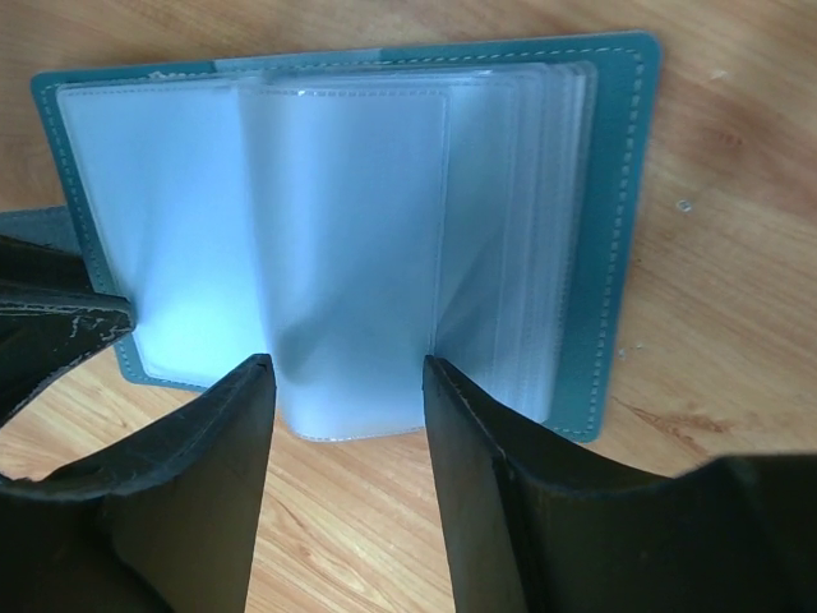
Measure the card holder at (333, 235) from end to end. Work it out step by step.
Physical size ≈ 15.4 cm
Edge pixels: (91, 270), (630, 234)
Size in the image = √((630 - 91)² + (270 - 234)²) = 540 px
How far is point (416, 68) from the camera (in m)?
0.13
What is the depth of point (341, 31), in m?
0.13
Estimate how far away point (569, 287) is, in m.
0.14
